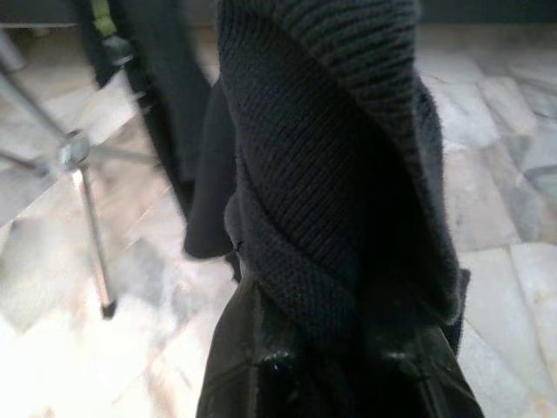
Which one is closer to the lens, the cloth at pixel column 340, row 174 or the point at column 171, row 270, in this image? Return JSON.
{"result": "cloth at pixel column 340, row 174"}
